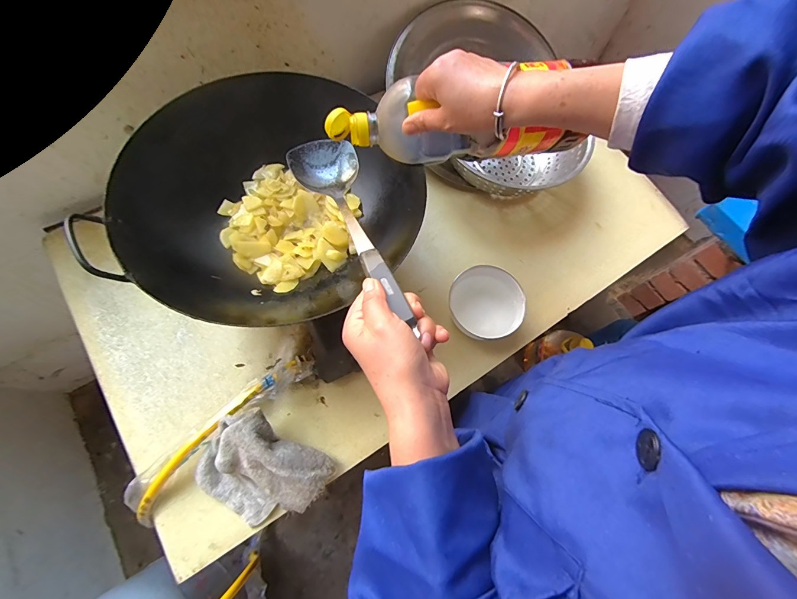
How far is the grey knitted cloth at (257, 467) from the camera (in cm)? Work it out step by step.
Edges: (215, 431), (316, 499)
Real size: about 19.2 cm
Size in pixels = sqrt((316 - 215)^2 + (499 - 431)^2) = 122 px
Focal length: about 350 px
Depth = focal length * real size / size in pixels = 350 * 19.2 / 122 = 55.1 cm
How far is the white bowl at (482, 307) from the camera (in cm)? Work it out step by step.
Edges: (448, 302), (525, 302)
Real size: about 15.0 cm
Size in pixels = 525 - 448 = 77 px
Depth = focal length * real size / size in pixels = 350 * 15.0 / 77 = 68.2 cm
